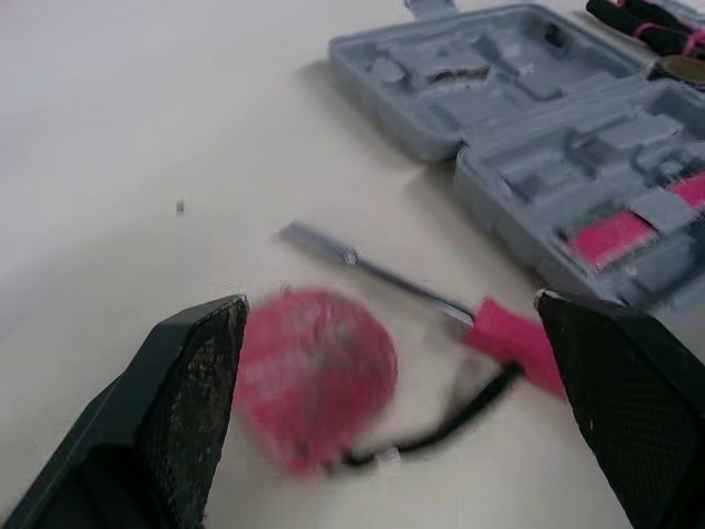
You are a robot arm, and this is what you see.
Check the photo: how much farther is the spot at column 638, row 54 than the spot at column 665, row 365, in millimeters? No need to be exact.
Answer:
287 mm
Check the photo: how much farther is the spot at column 480, row 31 than the spot at column 190, row 378, in millimeters? No need to be exact.
Answer:
254 mm
Check the photo: how much farther is the spot at column 343, row 125 than the spot at column 626, row 428, in millimeters? No need to be exact.
Answer:
163 mm
